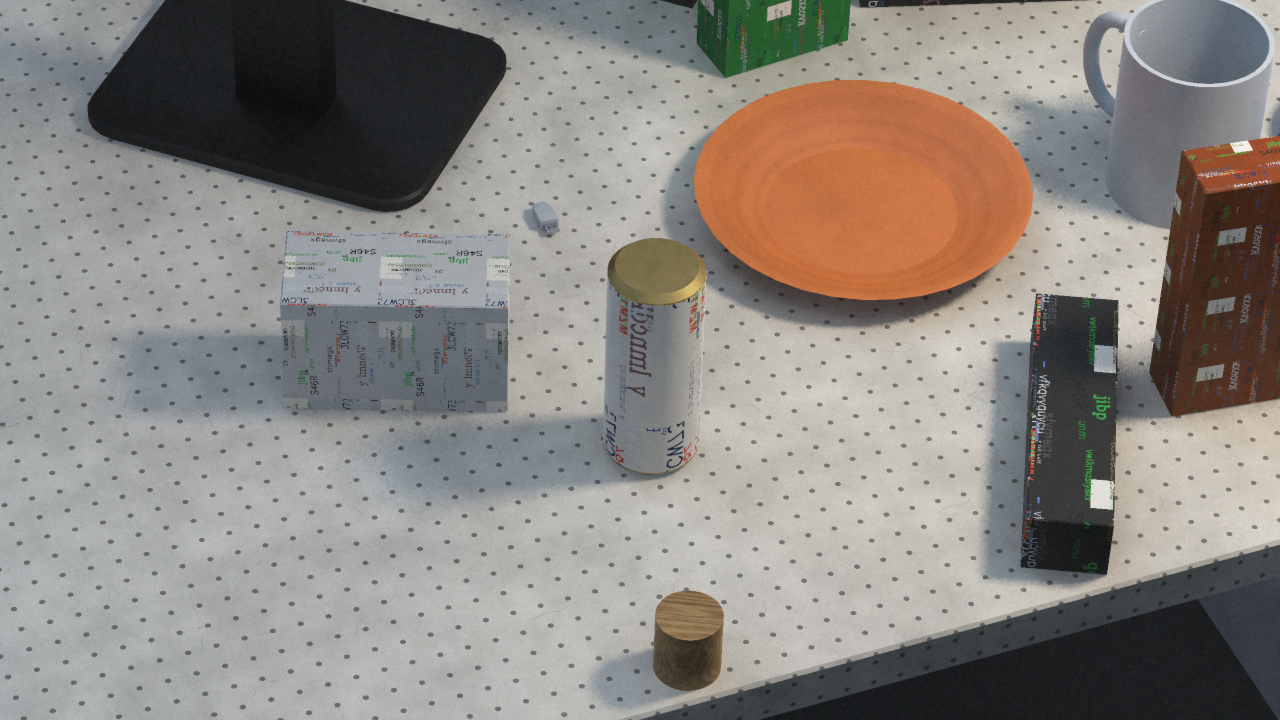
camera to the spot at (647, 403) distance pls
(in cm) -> 225 cm
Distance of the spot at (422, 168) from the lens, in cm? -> 246 cm
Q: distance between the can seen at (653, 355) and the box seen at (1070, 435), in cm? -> 24 cm
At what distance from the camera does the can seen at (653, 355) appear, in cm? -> 223 cm
